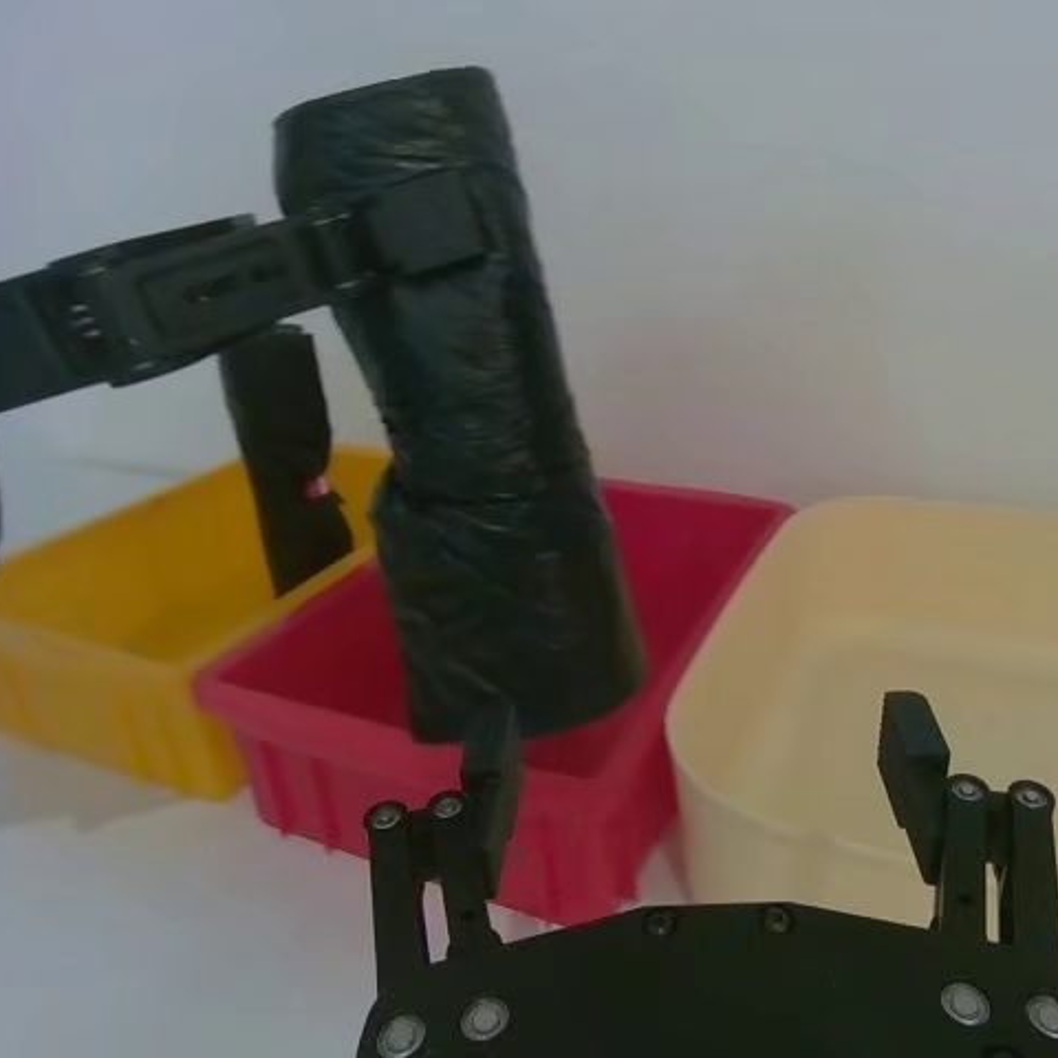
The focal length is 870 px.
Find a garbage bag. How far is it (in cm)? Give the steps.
Pixel: (505, 583)
Edge pixels: (376, 87), (538, 733)
Apparent span = √((538 − 376)² + (733 − 87)²) = 666 px
Actual span ≈ 16.0 cm
Depth = focal length × actual span / apparent span = 870 × 16.0 / 666 = 20.9 cm
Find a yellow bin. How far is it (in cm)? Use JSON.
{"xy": [54, 666], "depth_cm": 35.1}
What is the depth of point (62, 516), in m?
0.66
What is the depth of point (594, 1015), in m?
0.10
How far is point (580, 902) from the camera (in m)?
0.29
